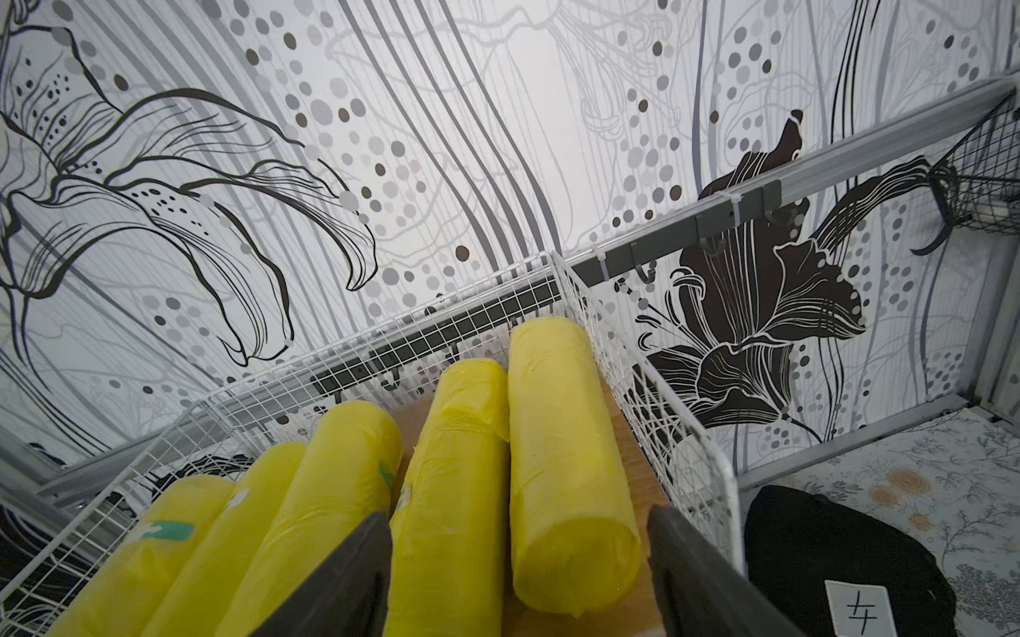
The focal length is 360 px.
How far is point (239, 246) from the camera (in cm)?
34.8
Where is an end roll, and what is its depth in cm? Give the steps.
Pixel: (562, 456)
Edges: (510, 469), (623, 465)
Size in pixels = √((623 - 510)² + (469 - 465)²) = 113 px
Physical size ≈ 4.6 cm
Distance = focal length × physical size / size in pixels = 360 × 4.6 / 113 = 14.7 cm
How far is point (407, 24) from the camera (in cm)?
29.2
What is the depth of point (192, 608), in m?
0.151
